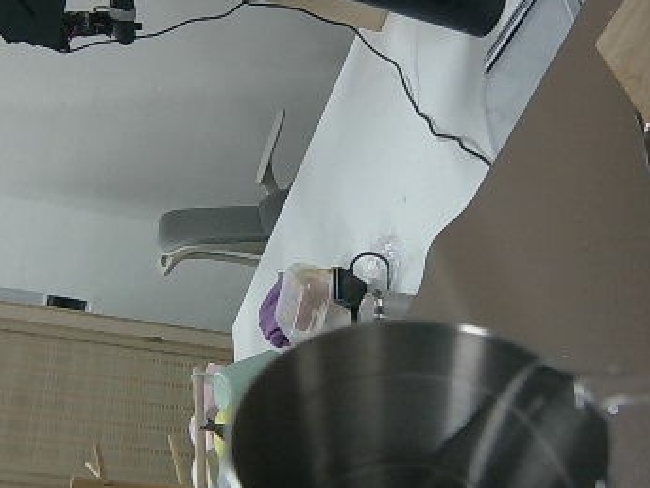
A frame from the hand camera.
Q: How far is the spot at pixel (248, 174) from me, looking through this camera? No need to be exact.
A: 299cm
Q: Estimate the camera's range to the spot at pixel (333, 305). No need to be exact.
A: 118cm
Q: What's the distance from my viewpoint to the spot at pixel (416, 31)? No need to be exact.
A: 113cm
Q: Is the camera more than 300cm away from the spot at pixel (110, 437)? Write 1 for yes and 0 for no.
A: 0
